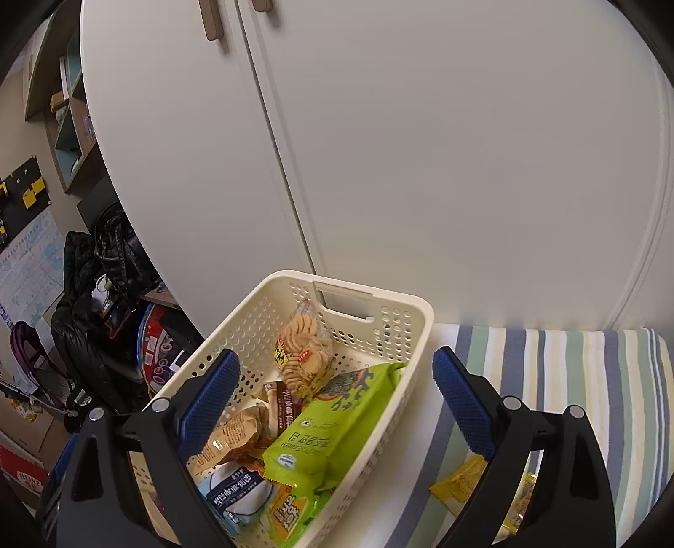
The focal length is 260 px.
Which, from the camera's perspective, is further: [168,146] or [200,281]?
[200,281]

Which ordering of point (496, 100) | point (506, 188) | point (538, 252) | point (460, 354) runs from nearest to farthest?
point (496, 100) < point (506, 188) < point (538, 252) < point (460, 354)

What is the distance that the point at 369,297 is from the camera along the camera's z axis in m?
0.246

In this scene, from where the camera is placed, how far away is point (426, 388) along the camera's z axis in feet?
0.837

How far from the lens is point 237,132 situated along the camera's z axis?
242mm

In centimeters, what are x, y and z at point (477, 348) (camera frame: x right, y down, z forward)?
(17.0, 8.4, 27.3)

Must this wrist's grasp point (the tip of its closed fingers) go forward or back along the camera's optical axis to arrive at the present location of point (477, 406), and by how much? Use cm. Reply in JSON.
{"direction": "back", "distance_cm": 6.0}

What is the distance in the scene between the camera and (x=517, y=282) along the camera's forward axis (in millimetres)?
242

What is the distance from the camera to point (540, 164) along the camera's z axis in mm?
159

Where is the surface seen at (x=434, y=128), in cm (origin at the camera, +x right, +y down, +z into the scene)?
(8.2, -12.7, 18.2)

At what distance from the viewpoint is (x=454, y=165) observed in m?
0.196

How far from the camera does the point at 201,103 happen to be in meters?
0.223

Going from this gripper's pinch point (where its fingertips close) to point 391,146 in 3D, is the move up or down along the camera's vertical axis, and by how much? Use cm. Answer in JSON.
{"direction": "up", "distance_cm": 15.4}

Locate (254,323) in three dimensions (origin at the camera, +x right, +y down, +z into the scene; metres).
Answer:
(-0.094, 0.051, 0.285)

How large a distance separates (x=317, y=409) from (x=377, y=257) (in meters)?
0.175

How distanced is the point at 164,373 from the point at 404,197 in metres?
1.047

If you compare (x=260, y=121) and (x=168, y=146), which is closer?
(x=260, y=121)

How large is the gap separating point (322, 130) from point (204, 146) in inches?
6.42

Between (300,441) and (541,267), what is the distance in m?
0.293

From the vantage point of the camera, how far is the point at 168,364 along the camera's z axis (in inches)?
32.68

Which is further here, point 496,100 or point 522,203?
point 522,203

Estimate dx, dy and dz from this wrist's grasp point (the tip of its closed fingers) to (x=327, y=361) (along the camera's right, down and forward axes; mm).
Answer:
(-11, 46, 124)

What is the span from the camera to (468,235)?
0.768 ft

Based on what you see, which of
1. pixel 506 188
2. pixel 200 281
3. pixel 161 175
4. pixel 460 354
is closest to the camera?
pixel 506 188

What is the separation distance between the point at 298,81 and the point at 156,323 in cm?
95.1

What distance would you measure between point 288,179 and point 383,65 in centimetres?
15.6

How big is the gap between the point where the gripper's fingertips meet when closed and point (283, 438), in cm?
13.2
